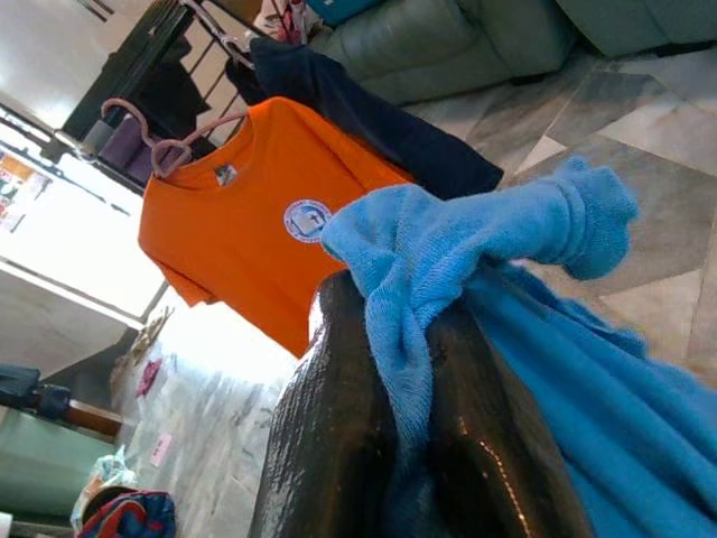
What's the camera's distance to pixel [422, 377]?
=> 0.062 m.
What's the camera's distance to the cloth at [449, 251]?
=> 0.078 m.
What's the camera's distance to pixel [235, 219]?
=> 0.669 m.
What's the camera's distance to pixel [494, 203]?
=> 0.087 m.
What's the camera's distance to pixel [627, 339]?
=> 0.115 m.
